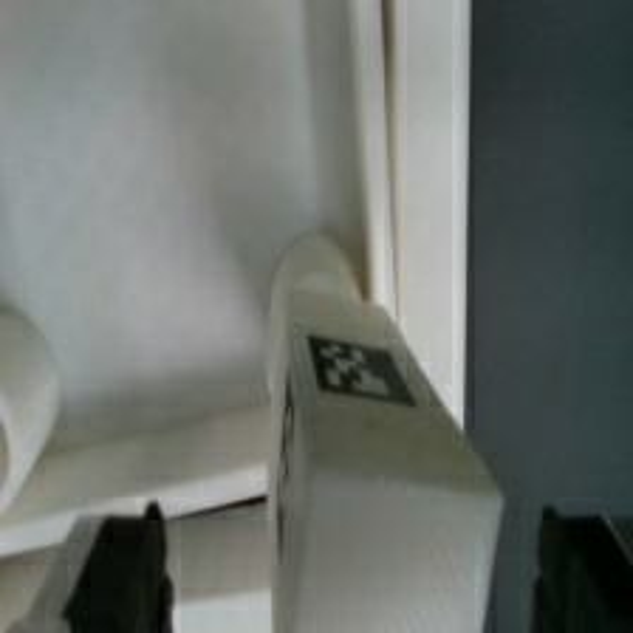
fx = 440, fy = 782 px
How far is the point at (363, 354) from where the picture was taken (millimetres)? Close to 110 mm.
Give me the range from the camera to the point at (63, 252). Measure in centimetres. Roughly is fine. It's about 16 cm away.
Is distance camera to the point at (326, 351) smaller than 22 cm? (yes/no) yes
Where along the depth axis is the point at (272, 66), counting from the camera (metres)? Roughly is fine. 0.15 m or so.
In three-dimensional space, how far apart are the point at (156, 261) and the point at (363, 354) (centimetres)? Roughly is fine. Approximately 9 cm.
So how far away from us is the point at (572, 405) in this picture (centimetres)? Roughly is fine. It's roughly 18 cm from the lens.
